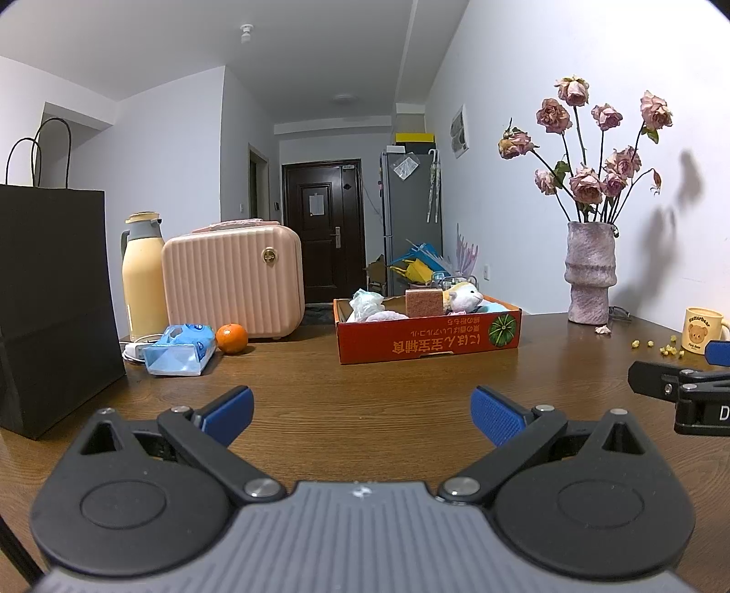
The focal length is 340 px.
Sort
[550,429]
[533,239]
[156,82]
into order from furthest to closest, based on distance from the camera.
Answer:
1. [156,82]
2. [533,239]
3. [550,429]

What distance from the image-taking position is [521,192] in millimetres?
1461

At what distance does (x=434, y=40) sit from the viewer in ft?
6.90

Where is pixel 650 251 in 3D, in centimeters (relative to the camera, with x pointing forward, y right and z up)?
(64.5, 75.0, 13.9)

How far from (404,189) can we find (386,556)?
10.902 ft

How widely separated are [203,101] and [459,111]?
2.26 m

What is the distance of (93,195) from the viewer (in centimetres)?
40.7

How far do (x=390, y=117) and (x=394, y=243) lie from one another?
7.652 feet

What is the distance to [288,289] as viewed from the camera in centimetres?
67.5

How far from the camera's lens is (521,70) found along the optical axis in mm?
1176

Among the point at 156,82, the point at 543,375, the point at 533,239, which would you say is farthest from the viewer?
the point at 156,82

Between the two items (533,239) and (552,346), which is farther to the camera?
(533,239)

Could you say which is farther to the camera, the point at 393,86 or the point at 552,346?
the point at 393,86

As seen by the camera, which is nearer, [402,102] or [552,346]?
[552,346]

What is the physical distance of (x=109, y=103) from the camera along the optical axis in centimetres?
233.0

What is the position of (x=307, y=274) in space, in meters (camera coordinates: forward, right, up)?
(5.083, -0.841, 0.455)

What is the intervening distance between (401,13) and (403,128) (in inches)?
70.62

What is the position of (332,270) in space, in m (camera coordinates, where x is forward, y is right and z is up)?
(5.083, -0.454, 0.514)

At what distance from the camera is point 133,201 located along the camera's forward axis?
2651 mm

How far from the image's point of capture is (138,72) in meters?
2.08

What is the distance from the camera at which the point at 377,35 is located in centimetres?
221.7

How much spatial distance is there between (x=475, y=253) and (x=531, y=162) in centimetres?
100.6

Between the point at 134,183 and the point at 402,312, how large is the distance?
3.19 meters
